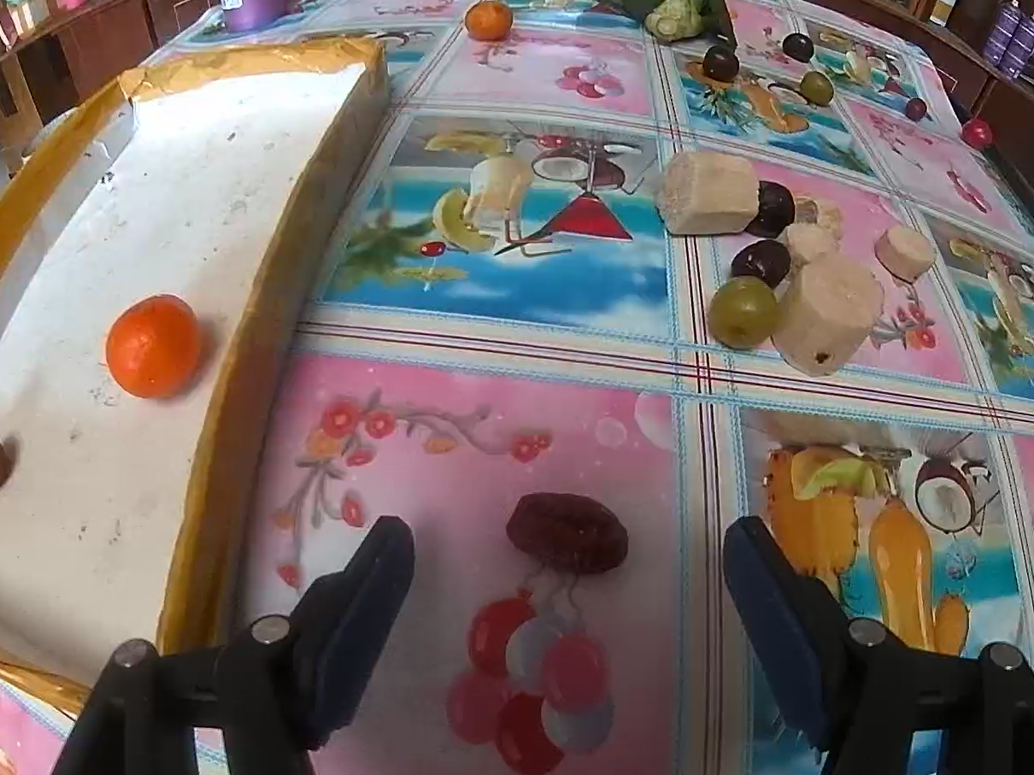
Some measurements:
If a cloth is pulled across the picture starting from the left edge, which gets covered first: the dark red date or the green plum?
the dark red date
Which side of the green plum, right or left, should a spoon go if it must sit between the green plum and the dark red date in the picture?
left
